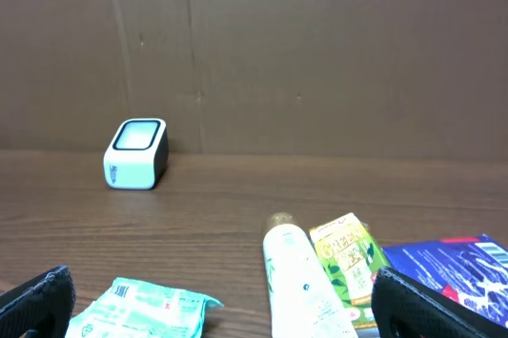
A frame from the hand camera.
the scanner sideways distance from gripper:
14.4 cm to the left
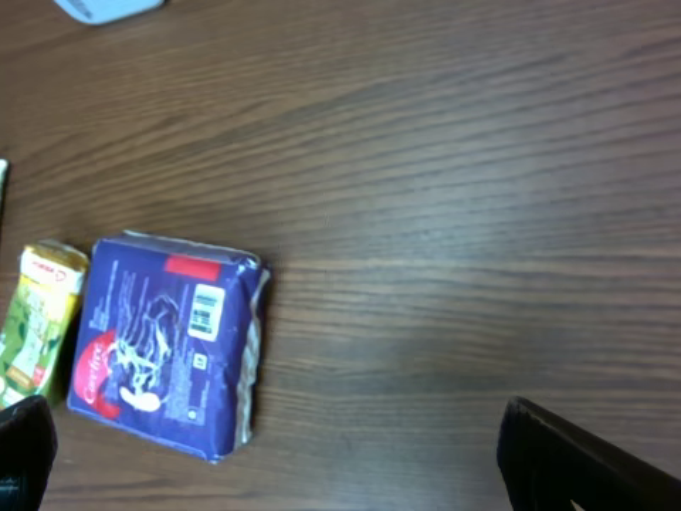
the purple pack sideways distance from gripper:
6.5 cm to the left
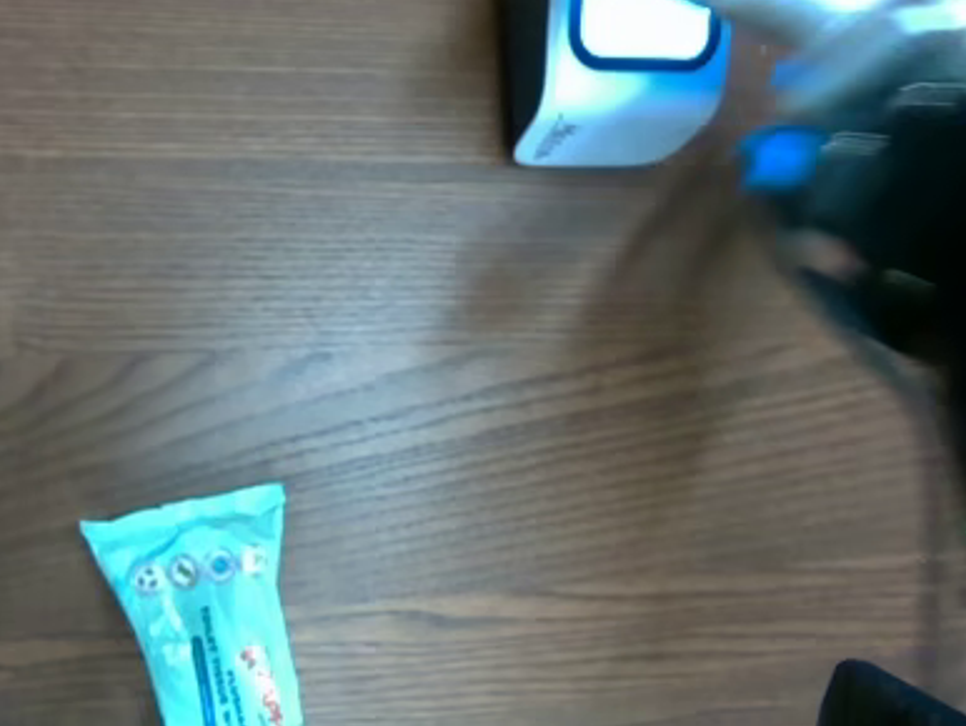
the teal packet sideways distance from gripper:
7.1 cm to the left
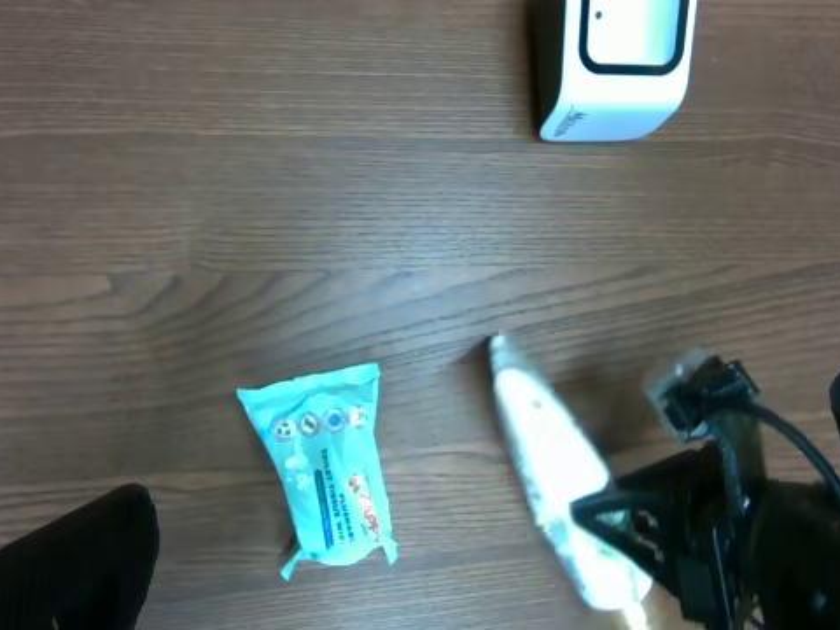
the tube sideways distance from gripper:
6.3 cm to the right
